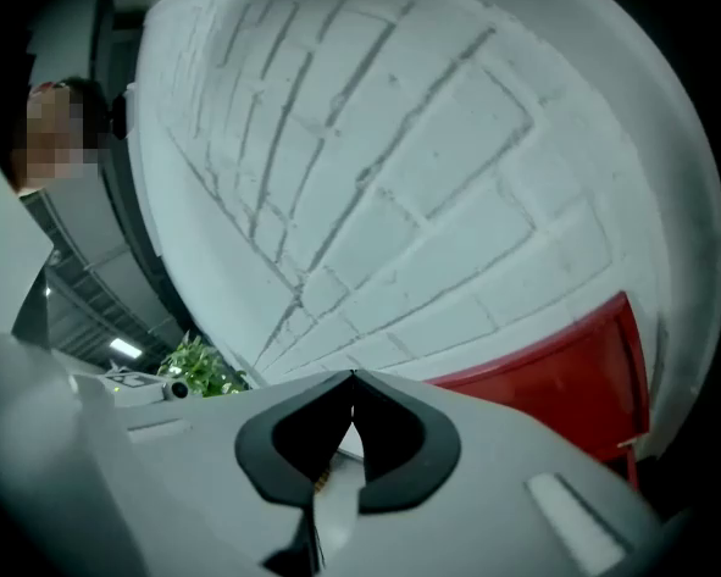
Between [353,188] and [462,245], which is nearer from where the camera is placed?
[462,245]

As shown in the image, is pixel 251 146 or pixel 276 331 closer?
pixel 251 146

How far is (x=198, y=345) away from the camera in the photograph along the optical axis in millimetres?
1070

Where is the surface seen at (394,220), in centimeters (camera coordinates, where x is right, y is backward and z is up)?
(3.1, -16.1, 6.3)

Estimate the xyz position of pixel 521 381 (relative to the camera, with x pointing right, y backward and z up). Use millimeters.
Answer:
(191, -165, -112)

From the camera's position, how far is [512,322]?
0.485 ft

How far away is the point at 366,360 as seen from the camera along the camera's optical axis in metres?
0.303

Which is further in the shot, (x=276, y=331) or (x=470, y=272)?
(x=276, y=331)

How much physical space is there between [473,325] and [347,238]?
0.164m

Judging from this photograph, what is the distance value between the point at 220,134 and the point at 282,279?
273mm

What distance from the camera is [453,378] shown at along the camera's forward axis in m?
0.219

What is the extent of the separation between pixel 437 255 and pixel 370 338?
160mm

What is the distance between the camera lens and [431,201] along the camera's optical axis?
0.137 metres

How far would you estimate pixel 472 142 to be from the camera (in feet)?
0.322

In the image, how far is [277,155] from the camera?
0.180 m

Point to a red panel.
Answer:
(554, 383)

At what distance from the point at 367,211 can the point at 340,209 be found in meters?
0.031

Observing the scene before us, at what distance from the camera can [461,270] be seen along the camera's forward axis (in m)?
0.153
